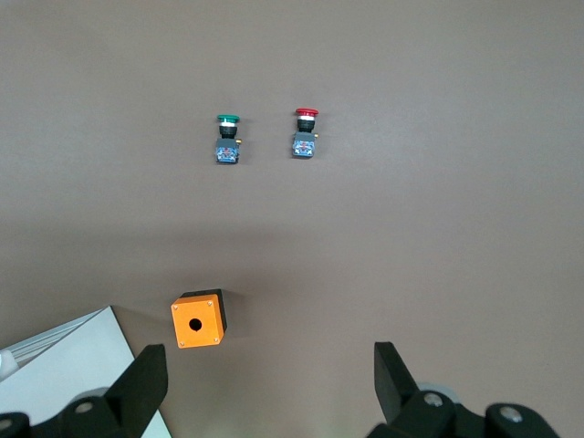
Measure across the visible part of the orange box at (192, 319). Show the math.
True size: about 8.5 cm
Edge pixels: (173, 322), (224, 315)
Size in the image = sqrt((224 - 173)^2 + (322 - 315)^2) = 51 px
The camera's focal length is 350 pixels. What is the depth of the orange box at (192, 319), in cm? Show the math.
Distance = focal length * true size / size in the image = 350 * 8.5 / 51 = 58.3 cm
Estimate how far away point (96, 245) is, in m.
0.64
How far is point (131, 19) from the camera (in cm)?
59.0
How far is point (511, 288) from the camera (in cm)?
63.2
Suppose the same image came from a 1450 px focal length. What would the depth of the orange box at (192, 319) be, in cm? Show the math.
Distance = focal length * true size / size in the image = 1450 * 8.5 / 51 = 241.7 cm
